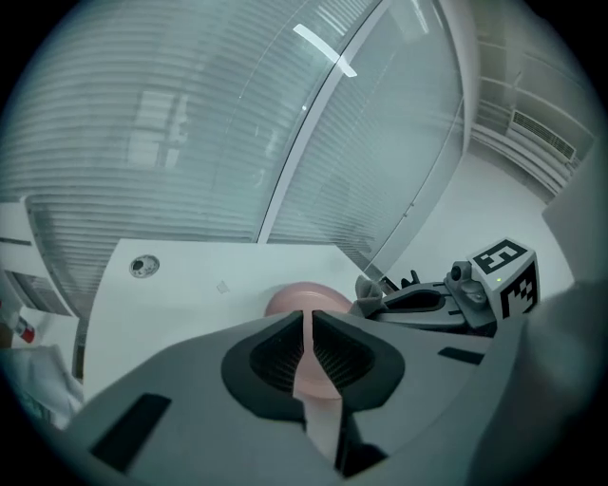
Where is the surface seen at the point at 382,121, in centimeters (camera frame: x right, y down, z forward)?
(28.6, -44.8, 39.5)

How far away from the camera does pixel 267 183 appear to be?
0.37 meters

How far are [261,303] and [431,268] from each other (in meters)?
2.32

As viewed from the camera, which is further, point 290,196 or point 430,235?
point 430,235

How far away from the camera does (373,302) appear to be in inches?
4.93

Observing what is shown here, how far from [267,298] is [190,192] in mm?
307

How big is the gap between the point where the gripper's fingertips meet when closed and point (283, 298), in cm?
19.3

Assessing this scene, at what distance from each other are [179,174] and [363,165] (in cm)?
58.4

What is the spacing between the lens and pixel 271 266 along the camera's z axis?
38.1cm

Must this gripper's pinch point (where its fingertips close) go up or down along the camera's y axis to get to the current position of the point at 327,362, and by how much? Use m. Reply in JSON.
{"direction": "down", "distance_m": 0.031}

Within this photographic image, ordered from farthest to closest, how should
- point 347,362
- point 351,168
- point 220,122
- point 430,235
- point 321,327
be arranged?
point 430,235
point 351,168
point 220,122
point 321,327
point 347,362

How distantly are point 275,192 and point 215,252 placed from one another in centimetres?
22.5

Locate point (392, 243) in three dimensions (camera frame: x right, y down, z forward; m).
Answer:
(0.863, 0.012, 1.277)

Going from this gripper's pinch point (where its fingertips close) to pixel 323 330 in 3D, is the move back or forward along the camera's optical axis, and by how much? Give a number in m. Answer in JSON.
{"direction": "back", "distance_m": 0.023}

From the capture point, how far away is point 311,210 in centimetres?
50.8

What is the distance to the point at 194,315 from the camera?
0.19 m

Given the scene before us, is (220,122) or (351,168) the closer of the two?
(220,122)

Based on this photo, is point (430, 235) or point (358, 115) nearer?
point (358, 115)

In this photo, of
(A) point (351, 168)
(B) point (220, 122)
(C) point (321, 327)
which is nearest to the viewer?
(C) point (321, 327)

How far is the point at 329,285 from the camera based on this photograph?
1.374 ft

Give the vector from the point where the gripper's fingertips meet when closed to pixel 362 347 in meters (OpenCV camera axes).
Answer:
(0.019, -0.005, -0.055)

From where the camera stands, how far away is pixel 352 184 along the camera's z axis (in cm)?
53.2

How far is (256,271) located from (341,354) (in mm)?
307

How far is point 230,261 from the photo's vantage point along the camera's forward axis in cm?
32.6

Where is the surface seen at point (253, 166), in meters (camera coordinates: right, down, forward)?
(-0.128, -0.188, 0.321)

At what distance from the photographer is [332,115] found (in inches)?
12.57

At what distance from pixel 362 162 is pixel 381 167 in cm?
14.2
